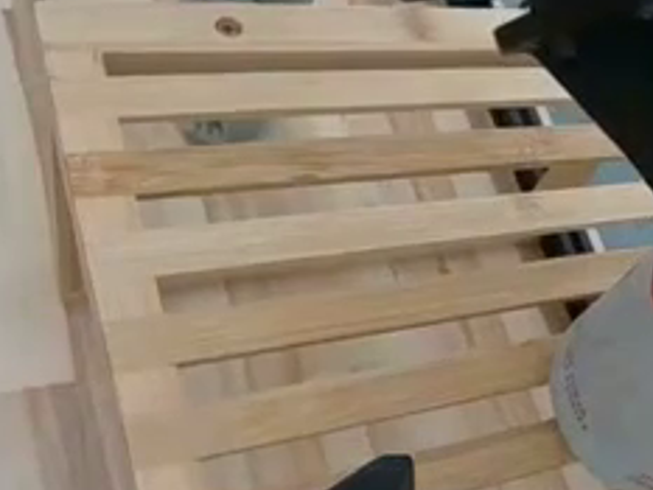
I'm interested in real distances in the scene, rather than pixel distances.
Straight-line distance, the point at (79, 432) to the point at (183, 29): 18.7 cm.
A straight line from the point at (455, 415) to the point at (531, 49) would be 13.6 cm long.
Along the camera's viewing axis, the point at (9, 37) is 51.0 cm out.
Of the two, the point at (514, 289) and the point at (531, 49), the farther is the point at (514, 289).
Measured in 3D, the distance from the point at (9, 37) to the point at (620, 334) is 38.1 cm.
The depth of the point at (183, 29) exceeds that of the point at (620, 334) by 8.6 cm.
